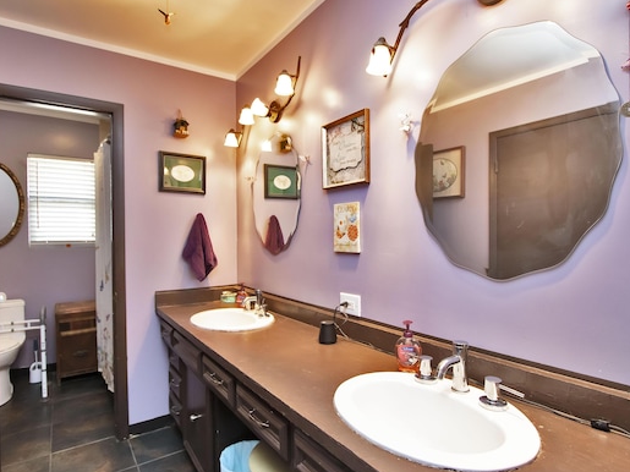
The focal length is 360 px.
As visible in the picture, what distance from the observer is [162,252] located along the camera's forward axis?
232 cm

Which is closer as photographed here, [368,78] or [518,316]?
[518,316]

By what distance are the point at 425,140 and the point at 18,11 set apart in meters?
2.19

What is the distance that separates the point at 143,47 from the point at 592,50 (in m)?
2.30

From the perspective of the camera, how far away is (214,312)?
2.08 metres

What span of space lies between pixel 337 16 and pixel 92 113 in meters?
1.59

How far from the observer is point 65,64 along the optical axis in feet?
6.70

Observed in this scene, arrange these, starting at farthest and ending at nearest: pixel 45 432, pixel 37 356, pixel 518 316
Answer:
pixel 37 356, pixel 45 432, pixel 518 316

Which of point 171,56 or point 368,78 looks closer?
point 368,78

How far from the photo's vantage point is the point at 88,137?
11.1 ft

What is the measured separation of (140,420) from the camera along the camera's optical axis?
2.24 meters

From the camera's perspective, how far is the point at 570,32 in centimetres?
96

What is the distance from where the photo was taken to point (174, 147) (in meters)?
2.36

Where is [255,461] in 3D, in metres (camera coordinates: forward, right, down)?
(1.33, -0.23, 0.86)

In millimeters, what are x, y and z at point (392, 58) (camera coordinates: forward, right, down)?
(1378, 290, -676)

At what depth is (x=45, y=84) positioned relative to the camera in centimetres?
198

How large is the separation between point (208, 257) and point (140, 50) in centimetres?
139

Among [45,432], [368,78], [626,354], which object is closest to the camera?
[626,354]

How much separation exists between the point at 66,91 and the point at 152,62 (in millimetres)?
548

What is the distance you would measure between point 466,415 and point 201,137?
226cm

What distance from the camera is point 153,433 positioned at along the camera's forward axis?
7.42ft

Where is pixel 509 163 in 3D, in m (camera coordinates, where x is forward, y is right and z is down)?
(1.08, 0.57, -0.21)

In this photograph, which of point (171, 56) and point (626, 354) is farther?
point (171, 56)
